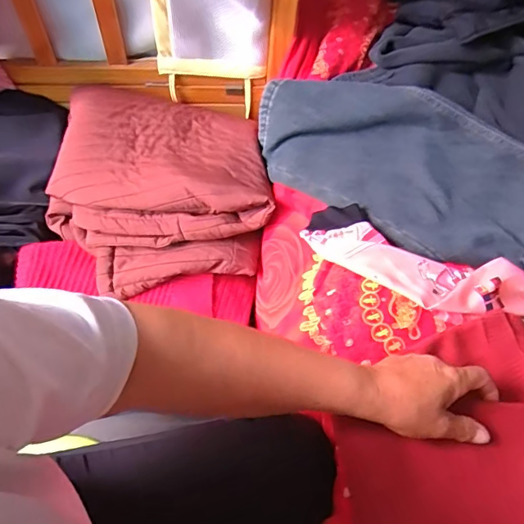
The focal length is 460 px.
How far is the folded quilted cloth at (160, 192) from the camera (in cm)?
64.6
